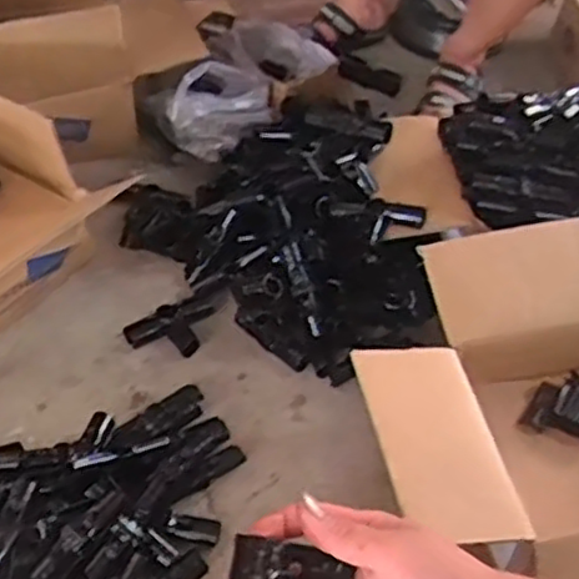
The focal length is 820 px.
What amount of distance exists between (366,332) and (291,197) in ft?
0.73

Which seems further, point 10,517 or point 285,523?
point 10,517

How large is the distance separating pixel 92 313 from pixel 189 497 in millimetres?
334

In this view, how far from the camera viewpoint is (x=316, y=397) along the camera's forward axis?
110.2cm

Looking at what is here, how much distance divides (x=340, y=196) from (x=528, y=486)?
1.578 feet

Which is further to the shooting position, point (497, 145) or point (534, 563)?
point (497, 145)

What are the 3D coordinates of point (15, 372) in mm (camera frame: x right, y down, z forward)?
(-374, 114, 1087)

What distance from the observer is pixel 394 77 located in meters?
1.66

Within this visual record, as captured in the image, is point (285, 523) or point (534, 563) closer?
point (285, 523)

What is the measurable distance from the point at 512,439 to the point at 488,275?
230 millimetres

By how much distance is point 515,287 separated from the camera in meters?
1.13

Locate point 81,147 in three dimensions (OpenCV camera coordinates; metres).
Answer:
(-0.352, -0.234, 1.401)

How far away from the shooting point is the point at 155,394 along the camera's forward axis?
1.09m

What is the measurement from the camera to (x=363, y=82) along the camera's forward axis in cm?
166.8

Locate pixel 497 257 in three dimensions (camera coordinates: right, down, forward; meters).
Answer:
(0.274, -0.038, 1.119)

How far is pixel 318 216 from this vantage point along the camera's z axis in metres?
1.21

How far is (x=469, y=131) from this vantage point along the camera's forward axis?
4.016ft

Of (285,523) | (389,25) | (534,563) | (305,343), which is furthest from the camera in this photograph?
(389,25)

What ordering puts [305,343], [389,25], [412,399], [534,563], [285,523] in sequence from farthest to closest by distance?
1. [389,25]
2. [305,343]
3. [412,399]
4. [534,563]
5. [285,523]

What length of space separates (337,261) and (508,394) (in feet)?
0.96

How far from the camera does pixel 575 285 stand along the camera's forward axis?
1.12 meters

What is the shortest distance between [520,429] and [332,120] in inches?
20.95

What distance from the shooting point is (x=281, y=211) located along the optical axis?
120.7 cm
